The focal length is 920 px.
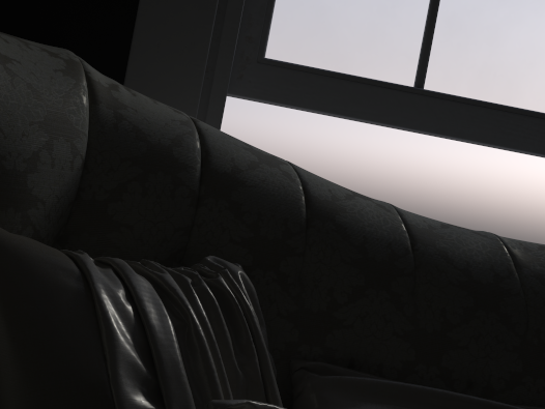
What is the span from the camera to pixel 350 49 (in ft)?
7.45

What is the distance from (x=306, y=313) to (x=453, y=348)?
0.87 ft

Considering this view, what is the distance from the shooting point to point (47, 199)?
136 cm

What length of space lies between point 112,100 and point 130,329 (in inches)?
19.4

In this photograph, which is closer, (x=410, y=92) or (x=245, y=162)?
(x=245, y=162)

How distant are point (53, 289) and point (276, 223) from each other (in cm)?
51

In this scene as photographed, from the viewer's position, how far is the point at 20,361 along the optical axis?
43.6 inches

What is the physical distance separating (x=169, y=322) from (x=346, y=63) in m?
1.20

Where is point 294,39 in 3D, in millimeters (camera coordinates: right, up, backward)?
(54, 403, -2255)

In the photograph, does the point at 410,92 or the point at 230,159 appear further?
the point at 410,92

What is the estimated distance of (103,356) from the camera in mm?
1135

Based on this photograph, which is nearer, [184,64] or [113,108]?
[113,108]

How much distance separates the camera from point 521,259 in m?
1.75

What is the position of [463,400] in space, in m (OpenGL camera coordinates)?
(0.31, -0.31, -1.50)

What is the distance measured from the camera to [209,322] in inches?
52.4

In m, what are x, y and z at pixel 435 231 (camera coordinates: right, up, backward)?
(0.30, -0.05, -1.75)

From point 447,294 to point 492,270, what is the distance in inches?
4.7

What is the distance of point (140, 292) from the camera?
1.25 m

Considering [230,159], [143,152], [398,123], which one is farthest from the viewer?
[398,123]

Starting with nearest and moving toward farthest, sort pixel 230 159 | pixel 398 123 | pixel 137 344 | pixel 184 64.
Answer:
pixel 137 344 < pixel 230 159 < pixel 184 64 < pixel 398 123

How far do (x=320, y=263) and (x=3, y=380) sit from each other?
2.15ft

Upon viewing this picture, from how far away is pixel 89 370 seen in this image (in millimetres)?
1115

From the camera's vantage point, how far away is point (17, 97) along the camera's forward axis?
1335mm
